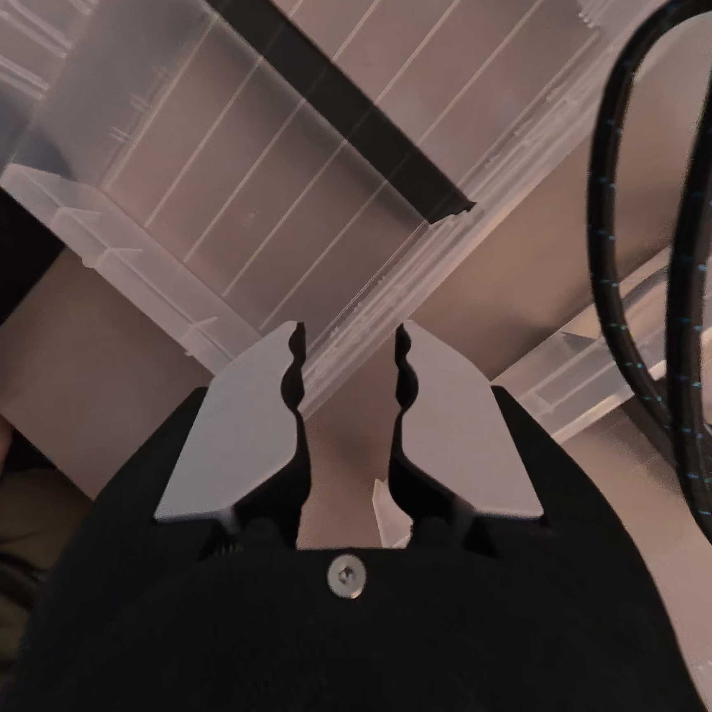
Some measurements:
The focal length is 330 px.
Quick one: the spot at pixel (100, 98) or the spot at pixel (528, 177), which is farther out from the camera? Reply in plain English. Ranking the spot at pixel (528, 177) and the spot at pixel (100, 98) by depth, the farther comes out as the spot at pixel (100, 98).
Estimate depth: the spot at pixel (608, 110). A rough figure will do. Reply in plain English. The spot at pixel (608, 110) appears at a camera distance of 9 centimeters.
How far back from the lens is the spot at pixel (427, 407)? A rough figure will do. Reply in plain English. From where the picture was taken, the spot at pixel (427, 407) is about 9 centimeters away.
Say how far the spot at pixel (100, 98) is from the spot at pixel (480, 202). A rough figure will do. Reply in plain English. The direct distance between the spot at pixel (100, 98) and the spot at pixel (480, 202) works out to 22 centimeters.
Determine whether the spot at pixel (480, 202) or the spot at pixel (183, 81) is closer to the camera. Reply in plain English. From the camera's viewpoint, the closer of the spot at pixel (480, 202) and the spot at pixel (183, 81) is the spot at pixel (480, 202).
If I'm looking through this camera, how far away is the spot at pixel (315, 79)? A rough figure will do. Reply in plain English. The spot at pixel (315, 79) appears at a camera distance of 16 centimeters.
